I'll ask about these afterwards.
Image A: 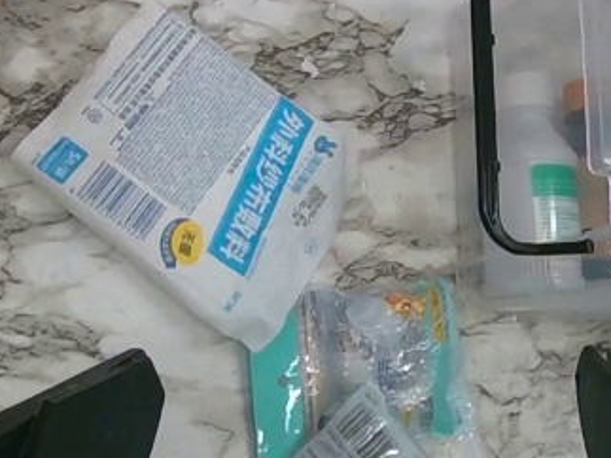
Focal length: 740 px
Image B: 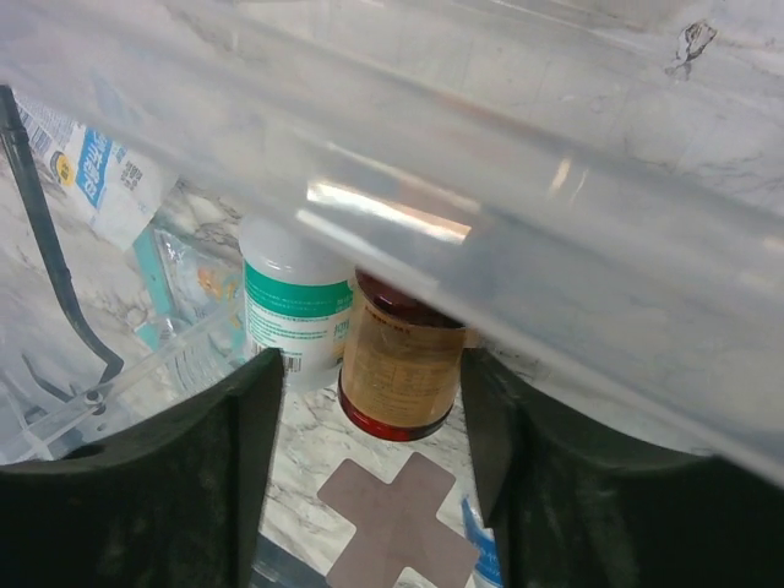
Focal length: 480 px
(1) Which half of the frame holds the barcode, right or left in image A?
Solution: Left
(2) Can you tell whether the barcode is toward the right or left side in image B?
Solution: Left
